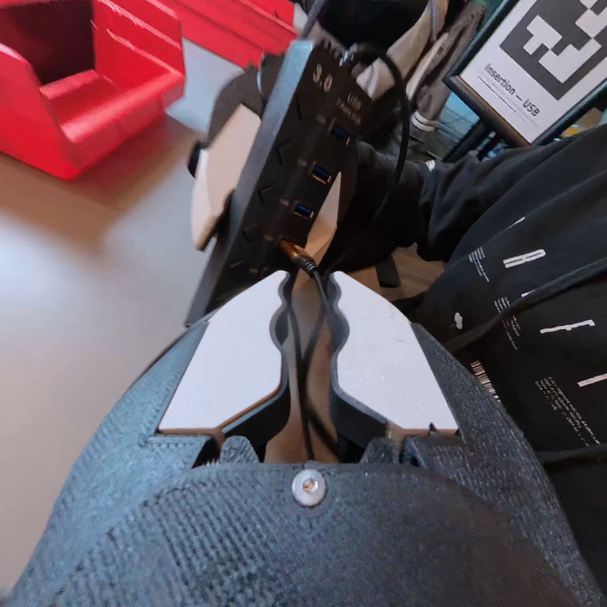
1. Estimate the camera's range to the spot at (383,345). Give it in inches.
around 3.4 inches
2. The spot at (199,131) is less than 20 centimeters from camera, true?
no
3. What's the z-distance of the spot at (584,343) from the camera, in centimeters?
around 21.8 centimeters
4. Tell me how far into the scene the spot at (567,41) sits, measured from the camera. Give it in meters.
around 0.442 meters
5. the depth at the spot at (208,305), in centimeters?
around 17.7 centimeters
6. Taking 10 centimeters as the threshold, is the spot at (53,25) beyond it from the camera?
yes
